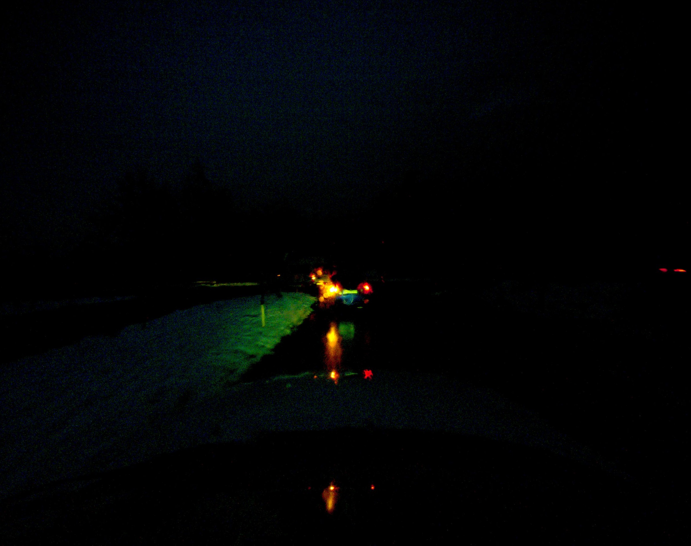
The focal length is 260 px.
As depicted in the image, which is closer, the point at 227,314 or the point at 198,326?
the point at 198,326

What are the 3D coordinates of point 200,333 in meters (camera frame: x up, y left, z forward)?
(-1.35, 3.31, 5.73)

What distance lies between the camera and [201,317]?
7552mm

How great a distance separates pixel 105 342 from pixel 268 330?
3064mm

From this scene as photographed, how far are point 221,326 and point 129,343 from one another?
177cm

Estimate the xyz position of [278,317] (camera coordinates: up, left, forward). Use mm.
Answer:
(-1385, 2191, 7898)

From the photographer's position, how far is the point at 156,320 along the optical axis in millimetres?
7418

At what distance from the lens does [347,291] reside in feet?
31.4

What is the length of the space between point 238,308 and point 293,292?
744 centimetres

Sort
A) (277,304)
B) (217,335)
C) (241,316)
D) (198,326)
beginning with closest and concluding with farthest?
(217,335) < (198,326) < (241,316) < (277,304)

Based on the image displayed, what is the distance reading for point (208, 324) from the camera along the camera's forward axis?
6.63 meters

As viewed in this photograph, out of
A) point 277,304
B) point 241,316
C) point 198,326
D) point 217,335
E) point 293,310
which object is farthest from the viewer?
point 277,304

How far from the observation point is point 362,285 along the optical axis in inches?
380

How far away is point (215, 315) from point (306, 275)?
482 inches

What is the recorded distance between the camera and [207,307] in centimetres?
969

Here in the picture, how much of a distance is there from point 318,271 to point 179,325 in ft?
43.1

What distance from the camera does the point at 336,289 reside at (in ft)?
31.6

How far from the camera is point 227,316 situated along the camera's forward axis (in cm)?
784

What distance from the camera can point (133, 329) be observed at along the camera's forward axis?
6.33 m

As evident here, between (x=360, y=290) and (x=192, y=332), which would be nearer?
(x=192, y=332)

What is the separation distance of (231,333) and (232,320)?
1.72 metres

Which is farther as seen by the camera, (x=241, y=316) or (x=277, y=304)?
(x=277, y=304)

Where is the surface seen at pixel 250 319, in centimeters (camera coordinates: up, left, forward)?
(-137, 289, 752)
